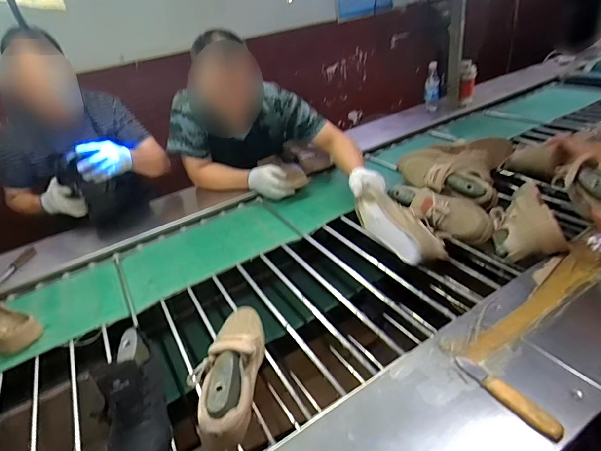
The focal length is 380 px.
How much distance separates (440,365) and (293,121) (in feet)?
3.053

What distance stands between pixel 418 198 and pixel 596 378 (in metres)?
0.549

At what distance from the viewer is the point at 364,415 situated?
0.579 meters

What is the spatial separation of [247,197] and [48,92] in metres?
0.711

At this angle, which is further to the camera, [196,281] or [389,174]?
[389,174]

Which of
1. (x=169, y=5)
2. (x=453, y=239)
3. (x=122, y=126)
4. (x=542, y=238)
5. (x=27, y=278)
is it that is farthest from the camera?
(x=169, y=5)

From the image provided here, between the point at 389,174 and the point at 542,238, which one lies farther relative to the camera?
the point at 389,174

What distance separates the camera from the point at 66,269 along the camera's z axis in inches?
43.98

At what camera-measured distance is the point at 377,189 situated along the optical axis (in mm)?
1013

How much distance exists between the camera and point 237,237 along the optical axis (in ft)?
3.769

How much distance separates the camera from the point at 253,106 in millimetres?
1262

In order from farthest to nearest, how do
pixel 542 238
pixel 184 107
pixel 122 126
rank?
pixel 122 126, pixel 184 107, pixel 542 238

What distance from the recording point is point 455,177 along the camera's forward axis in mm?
1031

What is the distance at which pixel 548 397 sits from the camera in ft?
1.886

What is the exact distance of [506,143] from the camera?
1.208 metres

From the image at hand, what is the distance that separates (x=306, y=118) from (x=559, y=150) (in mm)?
760

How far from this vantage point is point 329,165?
4.434ft

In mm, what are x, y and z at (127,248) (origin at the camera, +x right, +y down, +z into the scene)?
(-536, 71, 1175)

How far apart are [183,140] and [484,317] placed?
3.487 ft

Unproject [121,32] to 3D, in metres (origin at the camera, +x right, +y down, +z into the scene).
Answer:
(-1.013, -1.094, 2.152)

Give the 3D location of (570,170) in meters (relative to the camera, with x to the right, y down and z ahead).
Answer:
(0.565, -0.115, 0.795)

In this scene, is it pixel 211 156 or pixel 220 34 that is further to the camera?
pixel 211 156

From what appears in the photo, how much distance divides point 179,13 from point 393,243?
6.991 feet
